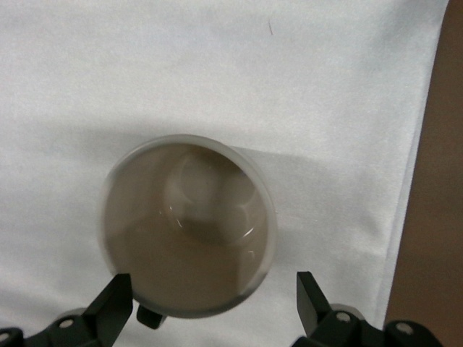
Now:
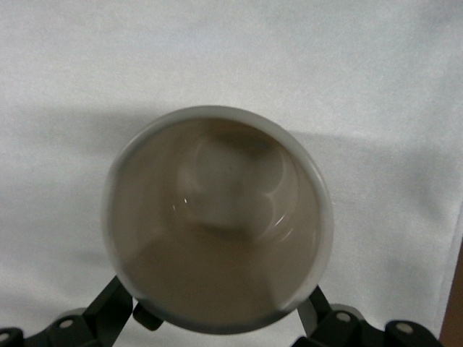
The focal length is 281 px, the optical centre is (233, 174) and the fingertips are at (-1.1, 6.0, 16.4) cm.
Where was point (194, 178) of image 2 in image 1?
[178, 189]
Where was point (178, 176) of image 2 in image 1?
[164, 187]
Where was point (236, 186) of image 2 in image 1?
[215, 197]
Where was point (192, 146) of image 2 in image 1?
[177, 163]
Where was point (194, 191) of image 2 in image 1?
[178, 200]
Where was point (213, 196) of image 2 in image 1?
[195, 204]
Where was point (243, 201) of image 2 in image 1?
[220, 209]
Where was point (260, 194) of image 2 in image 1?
[234, 205]
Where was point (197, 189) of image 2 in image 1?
[181, 198]
